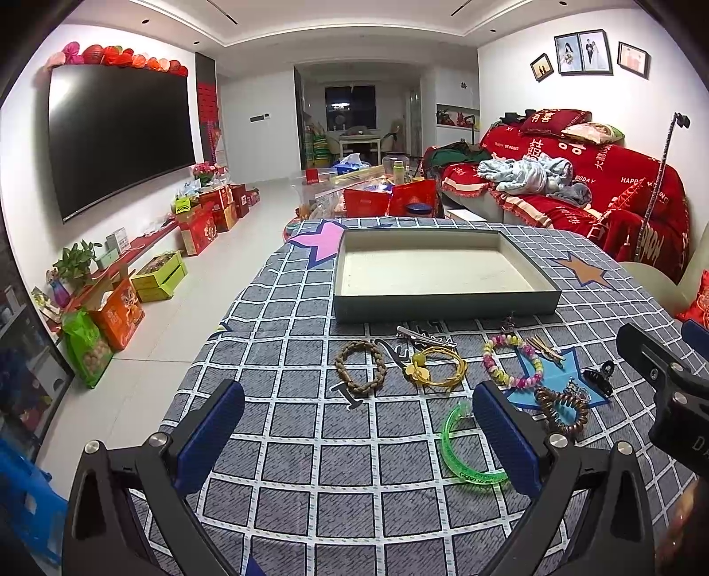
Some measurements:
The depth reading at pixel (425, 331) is 29 cm.
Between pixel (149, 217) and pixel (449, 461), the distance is 266 cm.
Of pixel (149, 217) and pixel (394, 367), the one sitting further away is pixel (149, 217).
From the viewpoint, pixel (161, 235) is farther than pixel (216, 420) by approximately 155 cm.
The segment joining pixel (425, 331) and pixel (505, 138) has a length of 292 cm.
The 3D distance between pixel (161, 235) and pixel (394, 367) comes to 212 cm.
